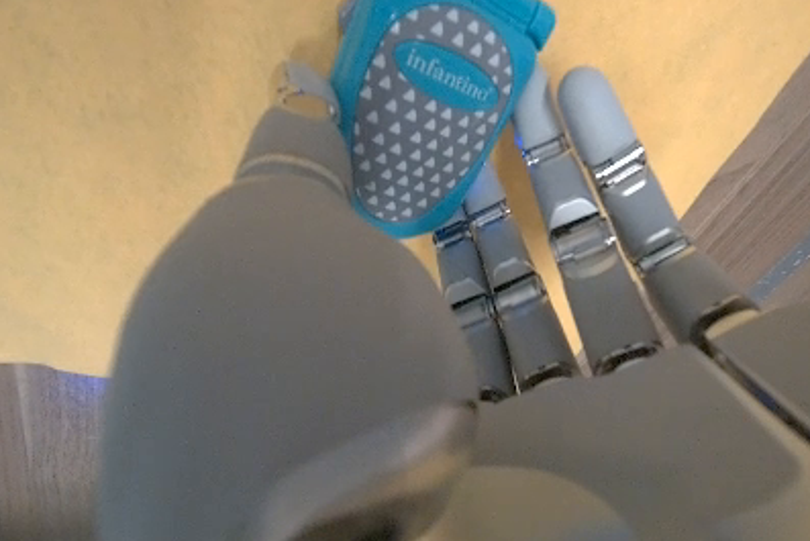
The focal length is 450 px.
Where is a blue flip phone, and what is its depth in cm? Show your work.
Location: (449, 27)
Edge pixels: (343, 43), (505, 124)
Size in the image = sqrt((505 - 343)**2 + (124 - 43)**2) = 181 px
Physical size ~ 4.5 cm
Distance = focal length * physical size / size in the image = 450 * 4.5 / 181 = 11.2 cm
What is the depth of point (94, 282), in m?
0.183
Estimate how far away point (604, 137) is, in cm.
12.0
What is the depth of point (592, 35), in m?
0.155
